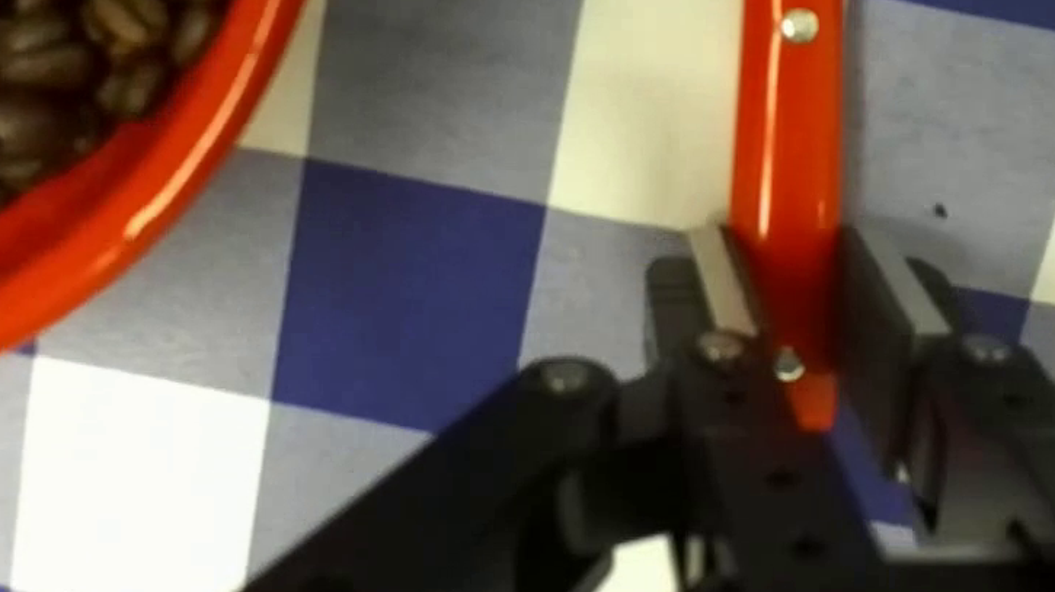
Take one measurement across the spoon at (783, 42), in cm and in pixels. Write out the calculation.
True size ≈ 1.5 cm
Endpoints: (740, 42), (842, 44)
Apparent size = √((842 - 740)² + (44 - 42)²) = 102 px
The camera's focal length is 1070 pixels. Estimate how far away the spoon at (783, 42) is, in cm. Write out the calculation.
Distance from the camera = focal length × true size / apparent size = 1070 × 1.5 / 102 = 15.7 cm
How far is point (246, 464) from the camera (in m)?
0.18
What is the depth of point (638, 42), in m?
0.17
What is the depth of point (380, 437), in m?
0.18
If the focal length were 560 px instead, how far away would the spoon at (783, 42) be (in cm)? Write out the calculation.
Distance from the camera = focal length × true size / apparent size = 560 × 1.5 / 102 = 8.2 cm
